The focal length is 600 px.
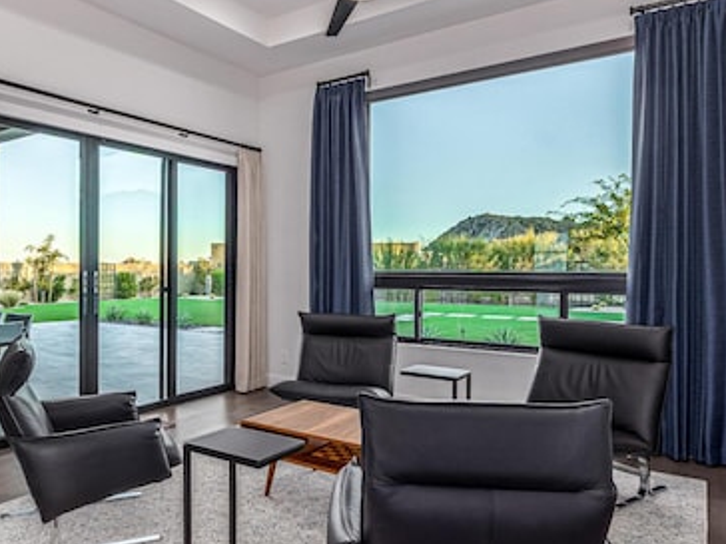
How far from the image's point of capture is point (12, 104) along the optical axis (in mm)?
3700

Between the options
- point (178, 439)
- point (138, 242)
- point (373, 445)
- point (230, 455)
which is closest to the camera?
point (373, 445)

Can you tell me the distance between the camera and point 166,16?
4.45 m

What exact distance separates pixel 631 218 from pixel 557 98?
1.15 m

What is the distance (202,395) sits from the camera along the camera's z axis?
5.35 metres

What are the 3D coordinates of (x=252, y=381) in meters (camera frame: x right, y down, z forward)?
(-1.11, 1.08, 5.73)

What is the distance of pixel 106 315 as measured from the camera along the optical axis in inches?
176

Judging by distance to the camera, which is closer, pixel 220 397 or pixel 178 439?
pixel 178 439

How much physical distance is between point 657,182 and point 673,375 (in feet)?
4.12

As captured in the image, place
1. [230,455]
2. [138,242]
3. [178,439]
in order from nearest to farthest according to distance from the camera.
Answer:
[230,455] < [178,439] < [138,242]

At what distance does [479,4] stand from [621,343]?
2.69m

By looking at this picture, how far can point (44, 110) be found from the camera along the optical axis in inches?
154

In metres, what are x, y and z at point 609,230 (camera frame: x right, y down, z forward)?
(1.74, -0.30, 4.60)

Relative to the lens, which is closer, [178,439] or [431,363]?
[178,439]

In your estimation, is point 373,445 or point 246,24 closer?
point 373,445

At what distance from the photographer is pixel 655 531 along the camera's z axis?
117 inches

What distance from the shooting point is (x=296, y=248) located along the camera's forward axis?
5.85 meters

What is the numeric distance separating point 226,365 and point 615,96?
398 cm

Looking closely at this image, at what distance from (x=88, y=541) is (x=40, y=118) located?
285cm

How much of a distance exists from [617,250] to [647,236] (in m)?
0.36

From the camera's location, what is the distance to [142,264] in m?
4.81

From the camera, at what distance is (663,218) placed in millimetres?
4178

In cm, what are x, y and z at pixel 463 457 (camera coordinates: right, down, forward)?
(23, 44, 144)
